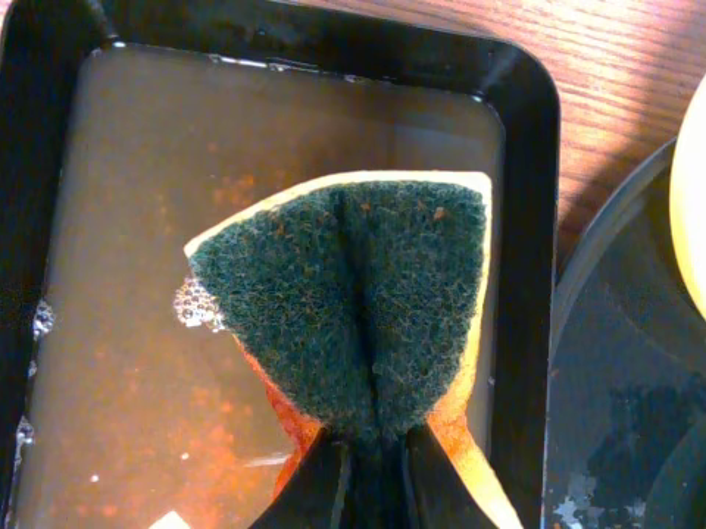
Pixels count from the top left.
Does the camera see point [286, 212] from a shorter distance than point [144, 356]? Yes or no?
Yes
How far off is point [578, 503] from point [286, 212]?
0.192 m
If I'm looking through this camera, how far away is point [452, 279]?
0.079 m
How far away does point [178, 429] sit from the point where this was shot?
0.180 m
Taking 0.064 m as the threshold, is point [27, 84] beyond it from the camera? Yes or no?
Yes
